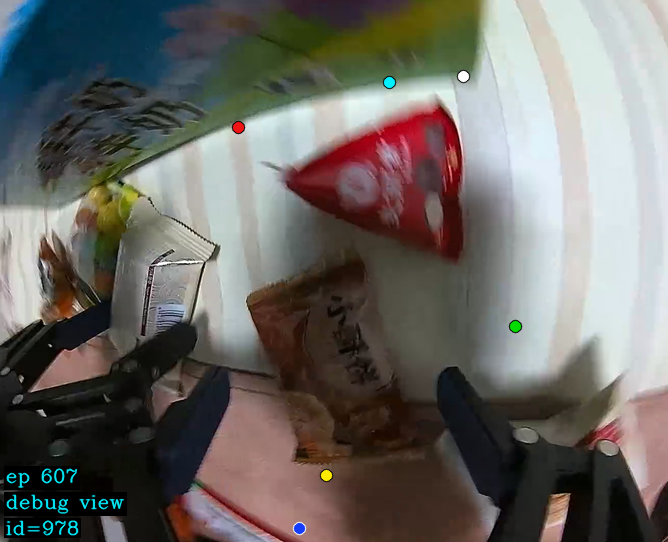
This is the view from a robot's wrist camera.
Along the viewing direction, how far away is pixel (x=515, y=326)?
0.112m
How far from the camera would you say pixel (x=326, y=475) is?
0.159m
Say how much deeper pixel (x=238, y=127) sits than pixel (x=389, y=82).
0.032m
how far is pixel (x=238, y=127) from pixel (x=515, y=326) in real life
0.160m
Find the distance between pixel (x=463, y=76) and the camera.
0.105m
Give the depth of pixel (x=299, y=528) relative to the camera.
0.173m
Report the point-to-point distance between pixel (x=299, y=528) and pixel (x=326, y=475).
0.070m
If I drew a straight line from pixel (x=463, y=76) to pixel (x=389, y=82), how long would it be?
0.032m
